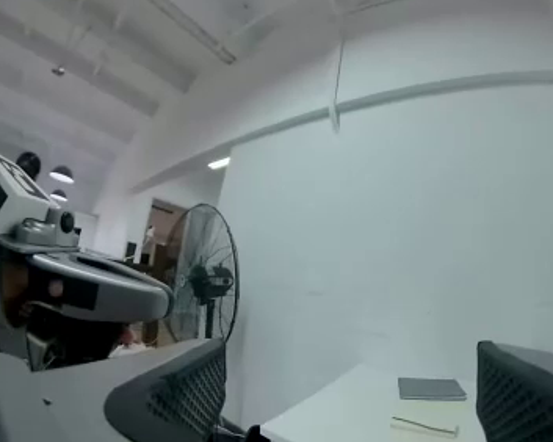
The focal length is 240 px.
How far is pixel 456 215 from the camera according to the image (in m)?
0.831

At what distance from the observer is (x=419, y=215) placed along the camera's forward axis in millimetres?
954

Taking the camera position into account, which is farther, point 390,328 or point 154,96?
point 154,96

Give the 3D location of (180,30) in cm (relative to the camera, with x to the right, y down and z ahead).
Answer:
(-145.0, -254.7, 280.0)

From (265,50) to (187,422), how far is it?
316.8 centimetres

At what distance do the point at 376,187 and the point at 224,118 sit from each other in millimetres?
1989

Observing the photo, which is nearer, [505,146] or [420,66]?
[505,146]

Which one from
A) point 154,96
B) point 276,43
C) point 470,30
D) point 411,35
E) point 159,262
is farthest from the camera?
point 154,96

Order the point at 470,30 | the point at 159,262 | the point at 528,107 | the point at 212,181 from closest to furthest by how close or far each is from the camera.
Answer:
the point at 528,107 < the point at 470,30 < the point at 159,262 < the point at 212,181

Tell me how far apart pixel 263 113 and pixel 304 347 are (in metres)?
1.826

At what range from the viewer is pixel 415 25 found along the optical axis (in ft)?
3.963

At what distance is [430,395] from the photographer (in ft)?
1.807

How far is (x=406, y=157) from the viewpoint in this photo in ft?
3.515

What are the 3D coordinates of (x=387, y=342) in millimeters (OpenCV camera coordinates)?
(469, 550, 900)

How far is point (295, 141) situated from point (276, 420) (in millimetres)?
1617

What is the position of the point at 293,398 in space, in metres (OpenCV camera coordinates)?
(0.046, 0.989, 1.153)

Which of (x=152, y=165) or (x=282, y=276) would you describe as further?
(x=152, y=165)

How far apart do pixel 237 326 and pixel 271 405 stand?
56.0 cm

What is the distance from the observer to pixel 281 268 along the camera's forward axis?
1.451 metres

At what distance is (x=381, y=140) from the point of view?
47.44 inches

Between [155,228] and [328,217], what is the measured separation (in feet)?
15.851

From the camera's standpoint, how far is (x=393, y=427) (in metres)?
0.440

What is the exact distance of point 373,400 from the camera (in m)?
0.594
